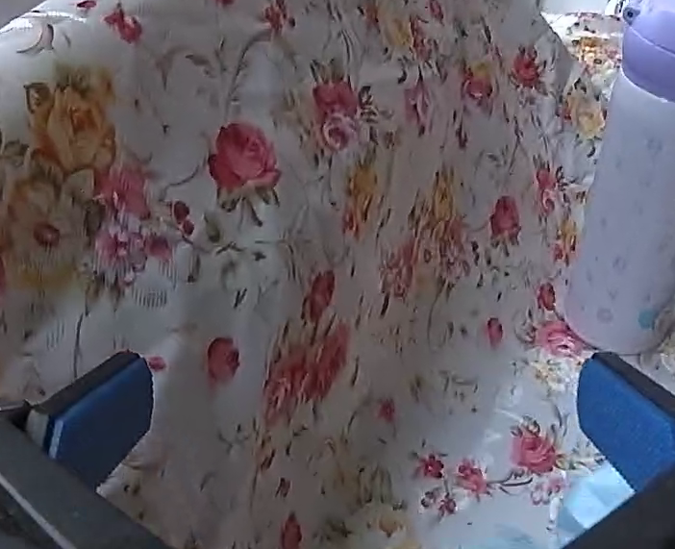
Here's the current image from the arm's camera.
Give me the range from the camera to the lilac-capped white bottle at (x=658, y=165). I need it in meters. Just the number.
0.30

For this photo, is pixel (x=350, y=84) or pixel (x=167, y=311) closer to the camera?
pixel (x=167, y=311)

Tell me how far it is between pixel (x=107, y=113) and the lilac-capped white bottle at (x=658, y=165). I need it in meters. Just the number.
0.24

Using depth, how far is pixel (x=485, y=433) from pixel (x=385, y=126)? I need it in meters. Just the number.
0.15

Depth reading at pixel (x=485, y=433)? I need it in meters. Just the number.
0.33

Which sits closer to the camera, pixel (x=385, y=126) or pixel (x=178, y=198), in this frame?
pixel (x=178, y=198)

